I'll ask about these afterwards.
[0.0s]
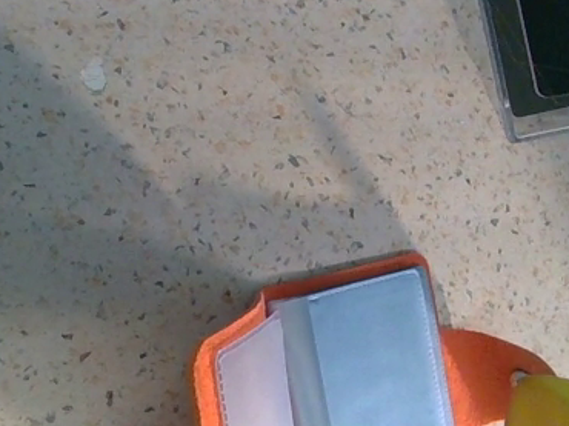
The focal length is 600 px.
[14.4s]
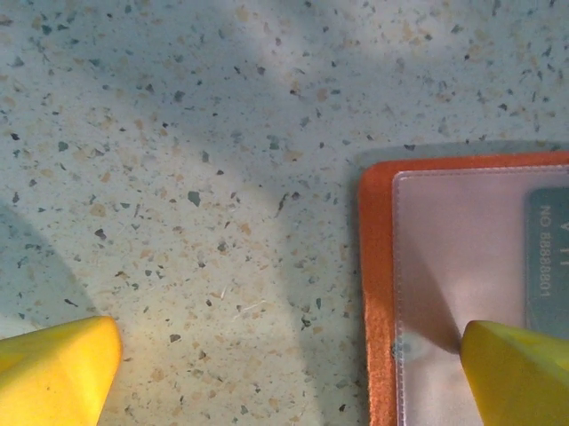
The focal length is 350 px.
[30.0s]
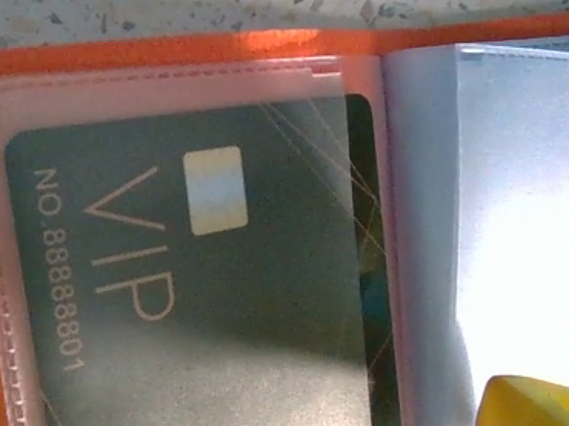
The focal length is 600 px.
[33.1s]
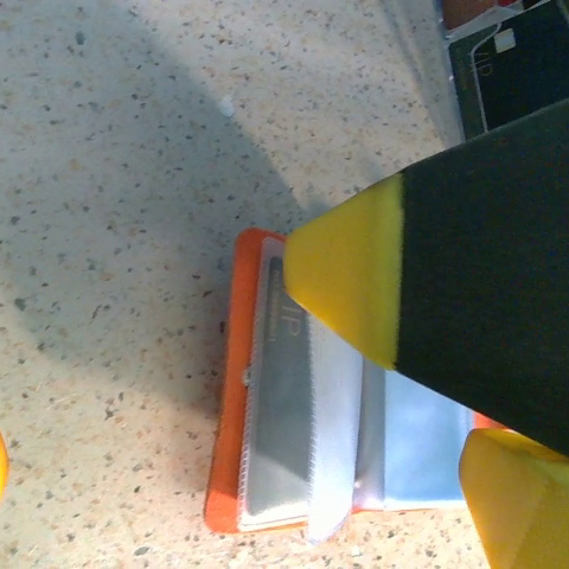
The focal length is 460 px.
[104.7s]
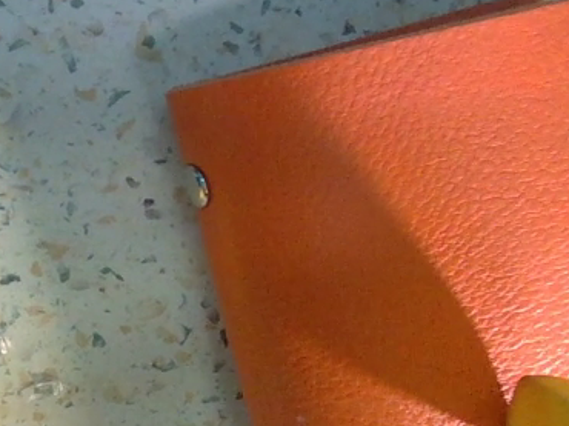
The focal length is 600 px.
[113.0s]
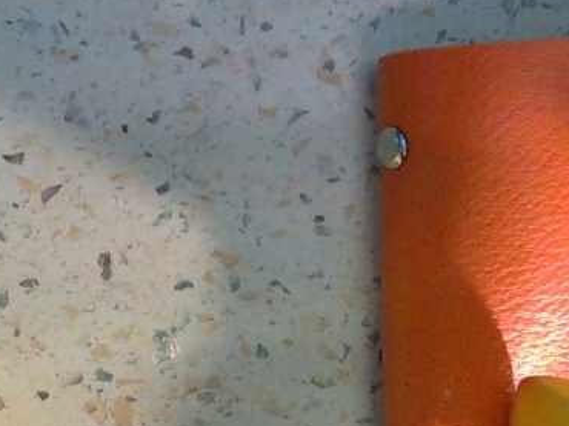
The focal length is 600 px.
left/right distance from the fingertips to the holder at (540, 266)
right 0.05 metres

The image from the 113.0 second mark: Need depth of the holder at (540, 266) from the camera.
0.09 metres

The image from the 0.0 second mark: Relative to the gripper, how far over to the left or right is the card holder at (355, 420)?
right 0.05 metres

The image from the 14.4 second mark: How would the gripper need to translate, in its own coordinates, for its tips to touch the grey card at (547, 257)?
right 0.08 metres, up 0.01 metres and forward 0.02 metres

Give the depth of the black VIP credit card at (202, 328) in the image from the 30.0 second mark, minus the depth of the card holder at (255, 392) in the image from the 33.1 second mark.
-0.07 metres

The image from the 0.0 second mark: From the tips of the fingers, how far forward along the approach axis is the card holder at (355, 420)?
0.07 metres

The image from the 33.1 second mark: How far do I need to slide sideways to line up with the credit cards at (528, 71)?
right 0.15 metres

